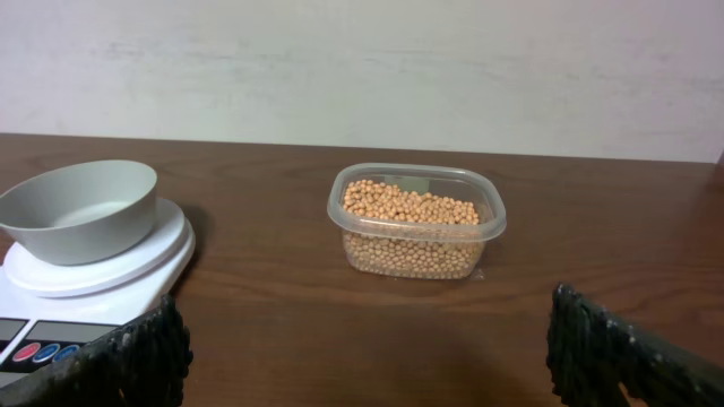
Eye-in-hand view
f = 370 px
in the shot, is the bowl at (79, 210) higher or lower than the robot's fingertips The bowl at (79, 210) is higher in the shot.
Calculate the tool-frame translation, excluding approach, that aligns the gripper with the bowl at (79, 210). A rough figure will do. You'd move 0.28 meters to the left and 0.09 meters down.
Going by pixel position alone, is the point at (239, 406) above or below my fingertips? The point at (239, 406) appears below the fingertips in the picture.
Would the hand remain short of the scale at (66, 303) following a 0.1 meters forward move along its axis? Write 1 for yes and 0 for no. 1
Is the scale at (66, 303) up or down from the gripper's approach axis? Go down.
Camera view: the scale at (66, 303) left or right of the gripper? Looks like left.
